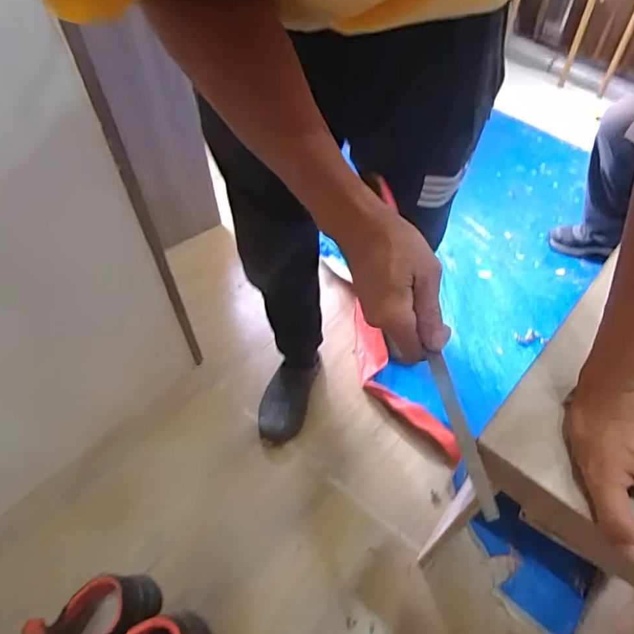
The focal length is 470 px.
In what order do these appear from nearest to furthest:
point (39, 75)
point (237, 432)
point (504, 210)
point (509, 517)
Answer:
point (39, 75) → point (509, 517) → point (237, 432) → point (504, 210)

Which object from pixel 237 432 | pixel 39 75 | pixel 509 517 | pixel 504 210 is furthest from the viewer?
pixel 504 210

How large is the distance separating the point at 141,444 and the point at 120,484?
95 millimetres

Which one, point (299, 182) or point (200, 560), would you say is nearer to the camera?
point (299, 182)

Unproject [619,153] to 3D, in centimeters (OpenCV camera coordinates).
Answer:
(76.9, -41.1, 114.9)

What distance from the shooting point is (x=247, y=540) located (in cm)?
86.8

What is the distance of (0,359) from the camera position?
0.79m

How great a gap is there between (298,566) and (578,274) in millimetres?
1154

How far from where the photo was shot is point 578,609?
0.76 metres

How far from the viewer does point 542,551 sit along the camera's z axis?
83.9cm

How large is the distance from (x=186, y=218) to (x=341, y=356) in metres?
0.63

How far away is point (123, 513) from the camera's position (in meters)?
1.02

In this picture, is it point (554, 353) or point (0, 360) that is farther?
point (0, 360)

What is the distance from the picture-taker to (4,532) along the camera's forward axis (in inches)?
37.30

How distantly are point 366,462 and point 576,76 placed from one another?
2.16 m

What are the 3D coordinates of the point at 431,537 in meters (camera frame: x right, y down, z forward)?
(0.228, 0.440, 0.871)

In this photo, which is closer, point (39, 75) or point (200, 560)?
point (39, 75)

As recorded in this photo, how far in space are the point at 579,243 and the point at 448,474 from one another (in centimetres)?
90.2

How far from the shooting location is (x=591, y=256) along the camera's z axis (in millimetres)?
1381

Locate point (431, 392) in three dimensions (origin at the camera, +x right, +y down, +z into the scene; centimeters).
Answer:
(27.3, 18.2, 106.8)

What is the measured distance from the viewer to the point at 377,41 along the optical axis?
0.56m

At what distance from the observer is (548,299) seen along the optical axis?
128.7 cm

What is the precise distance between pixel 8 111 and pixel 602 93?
7.762ft
